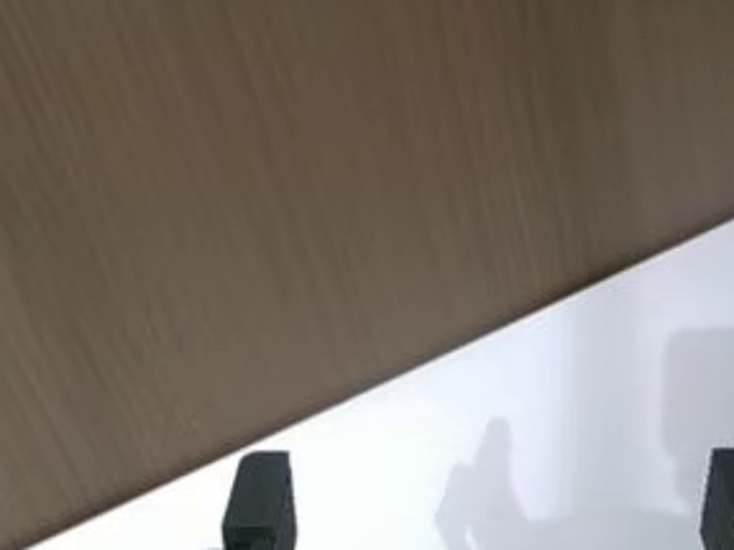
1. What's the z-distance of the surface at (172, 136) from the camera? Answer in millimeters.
Approx. 358 mm.
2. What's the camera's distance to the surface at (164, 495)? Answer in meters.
Approx. 0.402 m.
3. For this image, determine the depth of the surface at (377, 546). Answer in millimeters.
Approx. 345 mm.
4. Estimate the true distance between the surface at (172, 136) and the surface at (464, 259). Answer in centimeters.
Approx. 13.2 cm.
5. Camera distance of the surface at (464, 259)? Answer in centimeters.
Approx. 42.1 cm.
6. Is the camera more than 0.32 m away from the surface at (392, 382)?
Yep.
